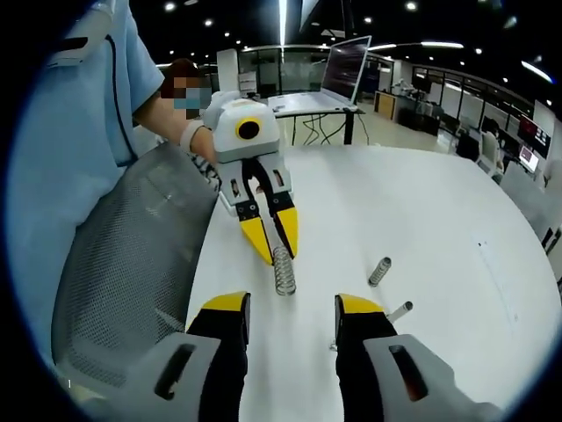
Please tell me the depth of pixel <290, 243> as seen from the camera.
A: 0.343 m B: 0.087 m C: 0.682 m D: 0.172 m
D
Is pixel <401, 137> nearer to the camera than pixel <133, 159>, or the other way round?
A: pixel <401, 137> B: pixel <133, 159>
B
checking depth order, pixel <217, 109> or pixel <200, 246> nearer the camera?
A: pixel <217, 109> B: pixel <200, 246>
A
Find the depth of pixel <352, 152>.
A: 0.903 m B: 0.552 m
B
